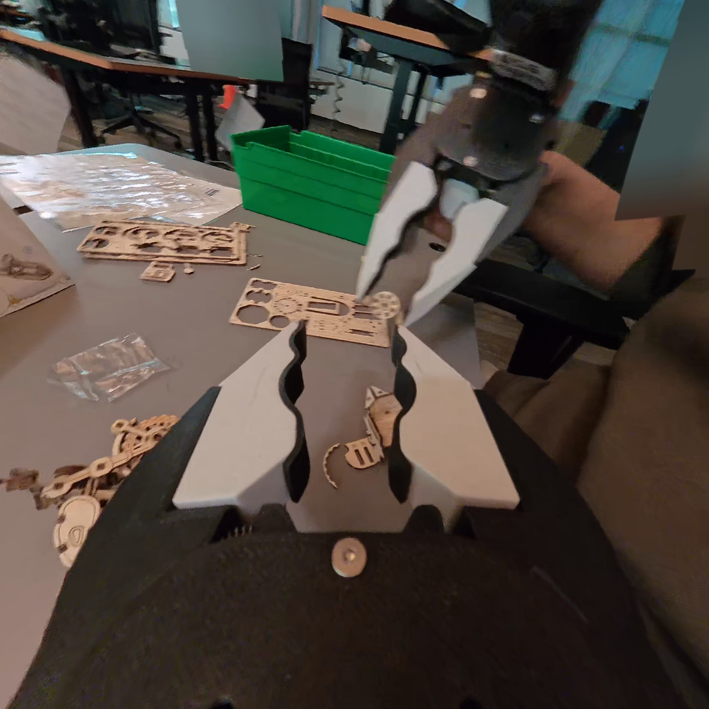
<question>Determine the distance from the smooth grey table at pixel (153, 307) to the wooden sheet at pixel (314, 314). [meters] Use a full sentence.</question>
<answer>In the real scene, the smooth grey table at pixel (153, 307) and the wooden sheet at pixel (314, 314) are separated by 0.159 meters, point to point.</answer>
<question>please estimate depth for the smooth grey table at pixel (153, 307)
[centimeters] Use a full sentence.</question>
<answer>The z-distance from the camera to the smooth grey table at pixel (153, 307) is 29.5 centimeters.</answer>
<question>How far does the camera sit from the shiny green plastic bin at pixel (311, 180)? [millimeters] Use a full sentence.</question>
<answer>In camera coordinates, the shiny green plastic bin at pixel (311, 180) has a depth of 444 millimeters.</answer>
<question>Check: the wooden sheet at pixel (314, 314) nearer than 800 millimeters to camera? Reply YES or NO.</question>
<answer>YES</answer>
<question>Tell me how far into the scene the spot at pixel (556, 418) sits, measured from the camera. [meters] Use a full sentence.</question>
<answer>Seen from the camera, the spot at pixel (556, 418) lies at a depth of 0.218 meters.</answer>
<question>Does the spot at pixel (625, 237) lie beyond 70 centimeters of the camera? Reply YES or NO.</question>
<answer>NO</answer>
